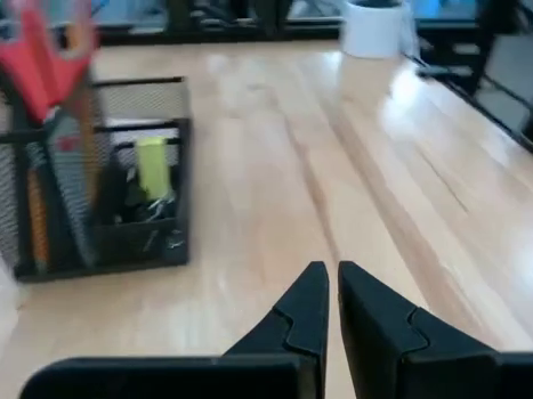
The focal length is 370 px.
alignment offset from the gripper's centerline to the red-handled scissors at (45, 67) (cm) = left by 16, then up by 6
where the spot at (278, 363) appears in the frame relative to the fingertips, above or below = below
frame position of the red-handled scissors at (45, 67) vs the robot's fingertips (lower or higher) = higher
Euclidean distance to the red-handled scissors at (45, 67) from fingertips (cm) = 21
